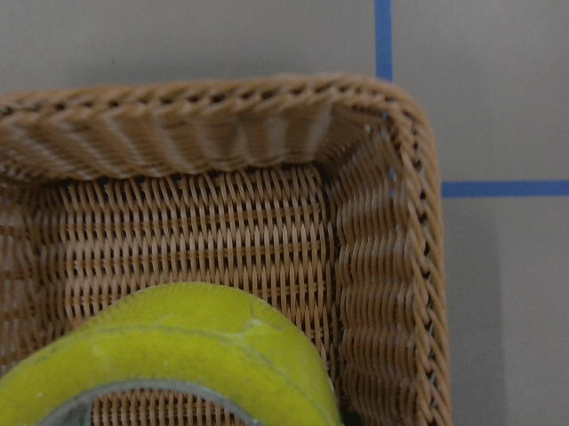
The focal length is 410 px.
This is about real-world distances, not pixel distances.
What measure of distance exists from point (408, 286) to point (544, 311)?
0.121 meters

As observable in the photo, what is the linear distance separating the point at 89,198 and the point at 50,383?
15.3 centimetres

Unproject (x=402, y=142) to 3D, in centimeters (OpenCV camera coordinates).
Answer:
(5.1, -3.2, 18.0)

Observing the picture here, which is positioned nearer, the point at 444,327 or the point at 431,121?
the point at 444,327

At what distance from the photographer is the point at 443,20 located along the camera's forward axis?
0.239 metres

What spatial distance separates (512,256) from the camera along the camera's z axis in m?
0.244

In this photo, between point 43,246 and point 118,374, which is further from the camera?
point 43,246

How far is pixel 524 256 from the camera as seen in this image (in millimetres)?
244

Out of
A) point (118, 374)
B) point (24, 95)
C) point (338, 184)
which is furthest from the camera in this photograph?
point (338, 184)

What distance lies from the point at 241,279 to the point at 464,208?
137mm

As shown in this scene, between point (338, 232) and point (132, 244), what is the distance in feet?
0.386

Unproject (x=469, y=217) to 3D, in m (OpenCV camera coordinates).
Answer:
(0.109, 0.002, 0.243)

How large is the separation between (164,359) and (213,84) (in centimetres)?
11.7

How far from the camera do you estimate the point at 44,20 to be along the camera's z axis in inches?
9.22

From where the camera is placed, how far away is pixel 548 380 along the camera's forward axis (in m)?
0.246

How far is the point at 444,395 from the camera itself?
17.8 centimetres

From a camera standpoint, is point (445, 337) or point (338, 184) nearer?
point (445, 337)

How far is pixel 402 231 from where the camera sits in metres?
0.185

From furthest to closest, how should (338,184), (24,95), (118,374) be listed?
(338,184), (24,95), (118,374)

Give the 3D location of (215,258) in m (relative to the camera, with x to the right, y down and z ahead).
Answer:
(-0.040, 0.025, 0.239)

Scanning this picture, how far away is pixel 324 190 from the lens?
238 millimetres

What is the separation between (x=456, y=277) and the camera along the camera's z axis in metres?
0.244

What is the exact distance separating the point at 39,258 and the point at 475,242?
252 millimetres
